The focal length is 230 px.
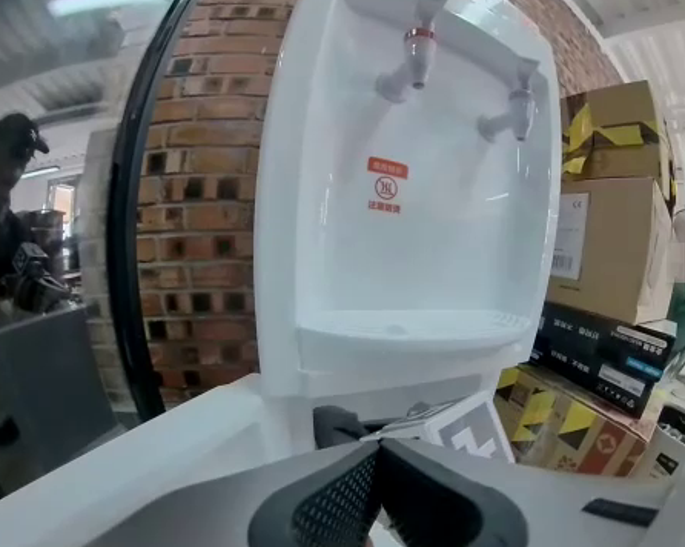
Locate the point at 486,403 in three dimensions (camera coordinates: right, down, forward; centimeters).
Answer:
(9.6, 8.6, 12.1)

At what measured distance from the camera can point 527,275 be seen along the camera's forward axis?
0.659ft

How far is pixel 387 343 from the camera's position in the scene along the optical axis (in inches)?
5.39

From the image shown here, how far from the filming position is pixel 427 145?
7.32 inches

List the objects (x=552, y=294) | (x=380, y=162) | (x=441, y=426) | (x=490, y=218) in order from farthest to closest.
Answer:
(x=552, y=294) > (x=490, y=218) > (x=380, y=162) > (x=441, y=426)

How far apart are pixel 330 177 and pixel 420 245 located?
0.090m

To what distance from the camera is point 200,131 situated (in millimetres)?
431

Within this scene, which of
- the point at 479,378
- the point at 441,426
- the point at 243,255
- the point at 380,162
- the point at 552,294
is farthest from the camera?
the point at 243,255

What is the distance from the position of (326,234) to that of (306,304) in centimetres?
5.4

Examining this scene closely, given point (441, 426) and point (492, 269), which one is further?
point (492, 269)

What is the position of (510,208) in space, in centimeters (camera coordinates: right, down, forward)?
(17.5, -7.8, 21.0)

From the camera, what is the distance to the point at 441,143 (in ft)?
0.618

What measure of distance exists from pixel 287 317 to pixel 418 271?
115 mm

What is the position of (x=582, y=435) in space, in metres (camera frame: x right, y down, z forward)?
(0.393, 0.255, 0.196)

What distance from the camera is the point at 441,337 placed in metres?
0.141

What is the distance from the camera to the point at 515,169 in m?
0.207

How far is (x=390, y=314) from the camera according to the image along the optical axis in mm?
183

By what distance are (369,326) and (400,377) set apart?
54mm

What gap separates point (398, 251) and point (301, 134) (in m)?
0.111

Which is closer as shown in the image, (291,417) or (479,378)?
(291,417)

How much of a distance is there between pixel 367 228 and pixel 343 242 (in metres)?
0.022

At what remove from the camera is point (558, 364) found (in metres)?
0.326

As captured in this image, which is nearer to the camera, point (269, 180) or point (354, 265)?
point (269, 180)
